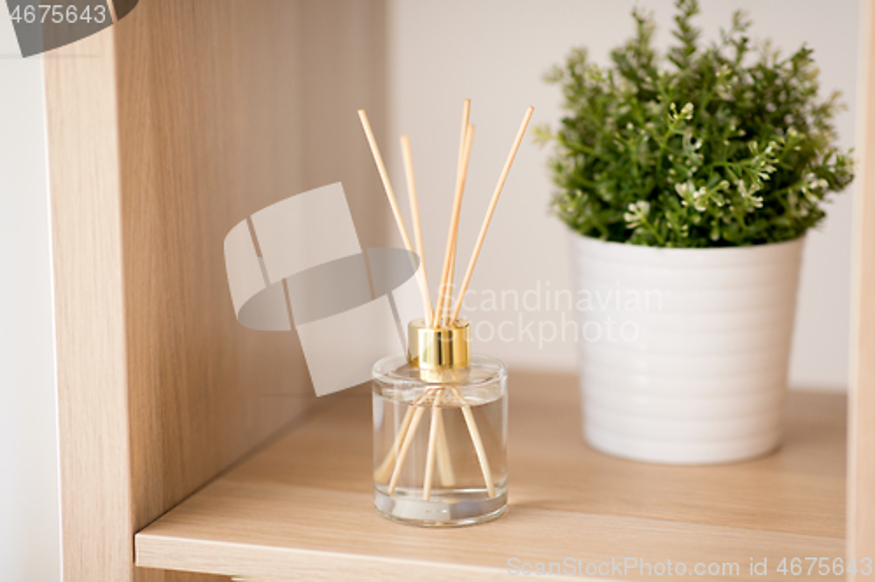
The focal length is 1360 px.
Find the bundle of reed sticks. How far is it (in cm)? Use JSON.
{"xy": [440, 306], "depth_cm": 69.0}
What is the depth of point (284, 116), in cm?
80.2
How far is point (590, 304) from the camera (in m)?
0.780
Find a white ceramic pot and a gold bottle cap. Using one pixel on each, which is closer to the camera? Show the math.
White ceramic pot: pixel (685, 348), depth: about 75.4 cm
Gold bottle cap: pixel (440, 350), depth: about 67.8 cm
Compare the depths: 67.8 < 75.4
Answer: gold bottle cap
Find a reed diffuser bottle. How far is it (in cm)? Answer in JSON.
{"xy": [440, 383], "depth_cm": 68.1}
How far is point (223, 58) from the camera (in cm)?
72.3
